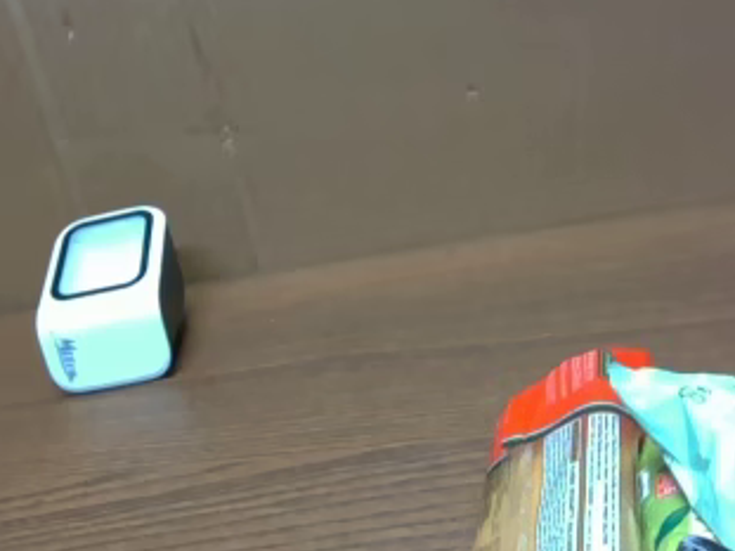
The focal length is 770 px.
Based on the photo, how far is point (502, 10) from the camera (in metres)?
0.576

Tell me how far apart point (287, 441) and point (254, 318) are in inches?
6.64

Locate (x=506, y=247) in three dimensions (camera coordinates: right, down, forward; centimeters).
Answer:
(10.7, -2.2, 61.4)

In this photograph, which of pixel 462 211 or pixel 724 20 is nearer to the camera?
pixel 724 20

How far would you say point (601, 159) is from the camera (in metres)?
0.616

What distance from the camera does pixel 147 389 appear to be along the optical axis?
0.514 metres

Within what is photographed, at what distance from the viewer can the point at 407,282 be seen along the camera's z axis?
23.19 inches

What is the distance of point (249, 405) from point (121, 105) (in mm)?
298

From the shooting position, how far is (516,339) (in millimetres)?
486

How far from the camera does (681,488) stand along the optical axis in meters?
0.263

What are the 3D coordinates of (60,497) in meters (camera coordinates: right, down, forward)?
(-0.176, 0.127, 0.419)

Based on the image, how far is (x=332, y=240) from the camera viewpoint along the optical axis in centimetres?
65.9

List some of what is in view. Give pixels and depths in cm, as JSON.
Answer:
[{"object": "cardboard wall", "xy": [532, 17], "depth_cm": 57.6}]

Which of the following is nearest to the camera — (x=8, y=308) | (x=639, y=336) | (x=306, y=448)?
(x=306, y=448)

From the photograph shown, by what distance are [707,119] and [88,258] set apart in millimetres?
471

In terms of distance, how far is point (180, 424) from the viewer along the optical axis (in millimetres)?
466

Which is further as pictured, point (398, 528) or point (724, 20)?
point (724, 20)

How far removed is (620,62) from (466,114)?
115mm
